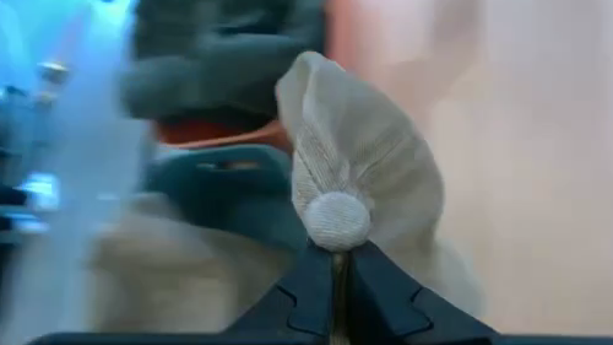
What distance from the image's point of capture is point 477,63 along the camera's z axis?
377 millimetres

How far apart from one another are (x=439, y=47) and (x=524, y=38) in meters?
0.074

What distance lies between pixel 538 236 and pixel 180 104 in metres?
0.319

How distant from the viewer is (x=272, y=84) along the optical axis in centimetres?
32.5

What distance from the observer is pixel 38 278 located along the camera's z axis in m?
2.081

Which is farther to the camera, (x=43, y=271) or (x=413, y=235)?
(x=43, y=271)

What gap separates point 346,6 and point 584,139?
0.800ft

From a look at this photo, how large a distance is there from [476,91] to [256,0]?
0.718ft

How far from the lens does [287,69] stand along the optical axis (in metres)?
0.322

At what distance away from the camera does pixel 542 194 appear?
31.7 cm

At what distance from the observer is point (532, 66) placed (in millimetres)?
352

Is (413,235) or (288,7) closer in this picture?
(413,235)

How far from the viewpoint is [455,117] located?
37.1 centimetres

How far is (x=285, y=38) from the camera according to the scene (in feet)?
1.026

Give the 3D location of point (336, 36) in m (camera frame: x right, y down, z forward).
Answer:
(0.028, -0.129, 0.382)

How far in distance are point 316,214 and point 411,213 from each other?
0.103ft

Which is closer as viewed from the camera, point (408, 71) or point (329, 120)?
point (329, 120)

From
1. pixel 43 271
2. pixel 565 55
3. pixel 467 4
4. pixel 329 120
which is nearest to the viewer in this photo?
pixel 329 120

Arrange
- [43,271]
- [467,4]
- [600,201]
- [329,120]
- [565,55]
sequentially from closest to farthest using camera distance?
1. [329,120]
2. [600,201]
3. [565,55]
4. [467,4]
5. [43,271]

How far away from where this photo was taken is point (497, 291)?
31.1 cm

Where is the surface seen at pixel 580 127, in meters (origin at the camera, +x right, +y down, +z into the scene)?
(0.219, -0.036, 0.320)

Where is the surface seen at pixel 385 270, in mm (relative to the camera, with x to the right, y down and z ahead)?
(16, 20, 82)

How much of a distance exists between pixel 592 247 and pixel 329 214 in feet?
0.932
